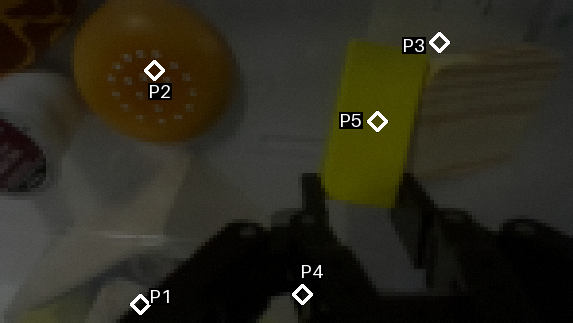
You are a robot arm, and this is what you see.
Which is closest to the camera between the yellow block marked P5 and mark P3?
The yellow block marked P5.

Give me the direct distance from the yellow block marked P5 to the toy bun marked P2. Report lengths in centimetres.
Roughly 9.5 cm.

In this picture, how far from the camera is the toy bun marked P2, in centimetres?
Roughly 17.4 cm.

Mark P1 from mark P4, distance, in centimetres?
Roughly 4.2 cm.

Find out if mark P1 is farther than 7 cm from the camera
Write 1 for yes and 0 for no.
1

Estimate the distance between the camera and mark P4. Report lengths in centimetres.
Roughly 11.2 cm.

